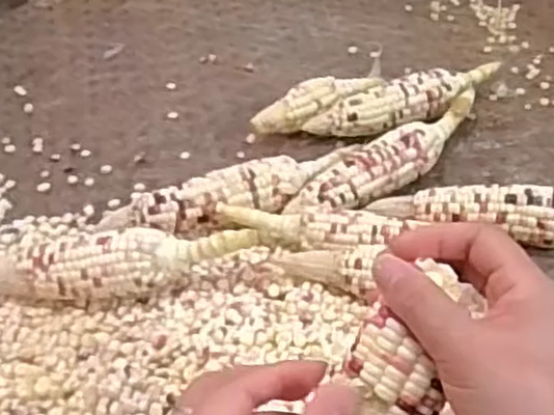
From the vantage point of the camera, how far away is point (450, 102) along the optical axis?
0.753 metres

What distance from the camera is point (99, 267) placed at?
569mm

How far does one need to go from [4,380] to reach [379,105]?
16.65 inches

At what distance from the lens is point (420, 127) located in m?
0.687

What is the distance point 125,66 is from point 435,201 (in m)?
0.494

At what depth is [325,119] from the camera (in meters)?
0.745

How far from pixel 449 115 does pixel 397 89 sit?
0.062m

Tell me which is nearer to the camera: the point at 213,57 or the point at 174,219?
the point at 174,219

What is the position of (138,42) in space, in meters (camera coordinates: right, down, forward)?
(-0.179, -0.218, 0.991)

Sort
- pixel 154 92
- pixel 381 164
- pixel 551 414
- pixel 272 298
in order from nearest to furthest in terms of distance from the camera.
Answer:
pixel 551 414 → pixel 272 298 → pixel 381 164 → pixel 154 92

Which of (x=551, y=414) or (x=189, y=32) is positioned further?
(x=189, y=32)

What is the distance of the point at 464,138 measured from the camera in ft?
2.445

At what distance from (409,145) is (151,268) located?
26.1 centimetres

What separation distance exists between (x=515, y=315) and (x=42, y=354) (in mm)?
387

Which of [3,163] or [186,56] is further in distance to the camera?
[186,56]

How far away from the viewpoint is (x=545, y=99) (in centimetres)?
78.8

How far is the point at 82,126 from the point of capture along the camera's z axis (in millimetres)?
846

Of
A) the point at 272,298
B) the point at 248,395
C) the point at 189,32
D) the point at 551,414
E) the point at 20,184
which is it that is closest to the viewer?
the point at 551,414

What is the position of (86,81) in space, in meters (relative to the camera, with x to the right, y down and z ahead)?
(-0.229, -0.154, 0.927)

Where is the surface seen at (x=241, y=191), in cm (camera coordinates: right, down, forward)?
(-3.0, -1.4, 63.7)

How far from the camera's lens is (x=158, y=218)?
62.1 centimetres

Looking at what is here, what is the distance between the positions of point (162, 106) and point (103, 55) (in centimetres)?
18.1

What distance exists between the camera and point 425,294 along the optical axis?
296 mm
